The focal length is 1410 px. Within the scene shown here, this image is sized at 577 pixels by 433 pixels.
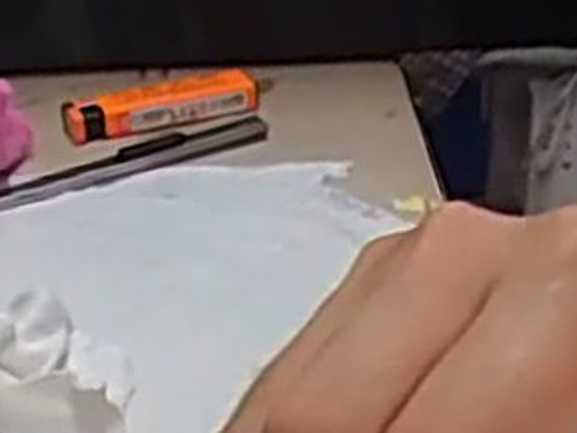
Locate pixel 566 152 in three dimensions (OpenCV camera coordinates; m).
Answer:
(0.267, -0.061, 1.384)

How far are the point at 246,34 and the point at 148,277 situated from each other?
0.20 m

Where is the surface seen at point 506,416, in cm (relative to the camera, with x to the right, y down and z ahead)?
(2.7, 2.5, 17.4)

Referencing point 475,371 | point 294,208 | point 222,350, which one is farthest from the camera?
point 294,208

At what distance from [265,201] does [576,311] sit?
332 millimetres

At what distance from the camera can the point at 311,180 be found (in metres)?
0.52

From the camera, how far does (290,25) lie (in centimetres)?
62.9

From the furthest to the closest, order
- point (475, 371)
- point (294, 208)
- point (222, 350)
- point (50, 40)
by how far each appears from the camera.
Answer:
point (50, 40), point (294, 208), point (222, 350), point (475, 371)

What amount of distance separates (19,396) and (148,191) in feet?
0.53

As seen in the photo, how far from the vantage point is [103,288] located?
0.46 m

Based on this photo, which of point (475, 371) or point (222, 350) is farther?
point (222, 350)

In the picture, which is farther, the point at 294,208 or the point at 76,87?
the point at 76,87

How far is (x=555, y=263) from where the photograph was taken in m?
0.19

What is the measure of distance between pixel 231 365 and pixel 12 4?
255 millimetres

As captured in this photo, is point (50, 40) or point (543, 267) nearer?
point (543, 267)

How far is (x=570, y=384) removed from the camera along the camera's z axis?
179 millimetres

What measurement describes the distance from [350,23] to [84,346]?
0.863 ft

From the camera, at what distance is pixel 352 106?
23.77 inches

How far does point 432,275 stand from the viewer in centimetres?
19.7

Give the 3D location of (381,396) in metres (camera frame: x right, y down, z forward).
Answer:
(0.012, 0.023, 0.180)

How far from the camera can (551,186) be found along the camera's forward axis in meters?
1.41

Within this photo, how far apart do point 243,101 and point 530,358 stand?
1.378ft

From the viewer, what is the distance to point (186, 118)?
586 mm
